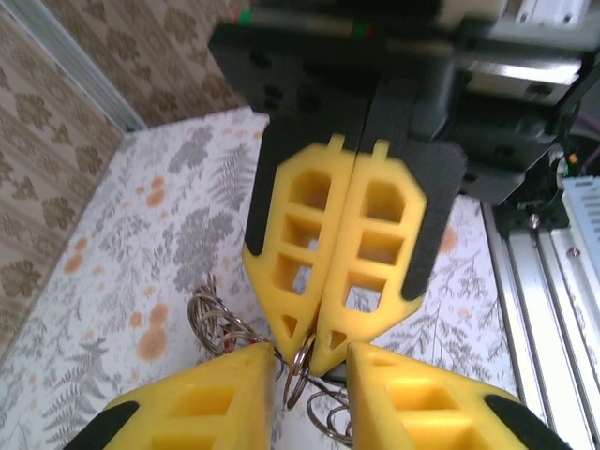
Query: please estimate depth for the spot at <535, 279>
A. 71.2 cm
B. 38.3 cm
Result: B.
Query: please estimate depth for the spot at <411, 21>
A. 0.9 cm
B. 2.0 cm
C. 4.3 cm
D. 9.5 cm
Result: D.
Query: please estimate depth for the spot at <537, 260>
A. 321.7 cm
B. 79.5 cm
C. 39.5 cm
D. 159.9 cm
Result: C.
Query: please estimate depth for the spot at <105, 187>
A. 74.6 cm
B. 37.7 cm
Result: A.
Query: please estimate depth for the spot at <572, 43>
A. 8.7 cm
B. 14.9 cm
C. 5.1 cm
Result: A.
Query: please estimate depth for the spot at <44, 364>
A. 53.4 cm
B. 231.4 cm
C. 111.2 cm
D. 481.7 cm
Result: A.
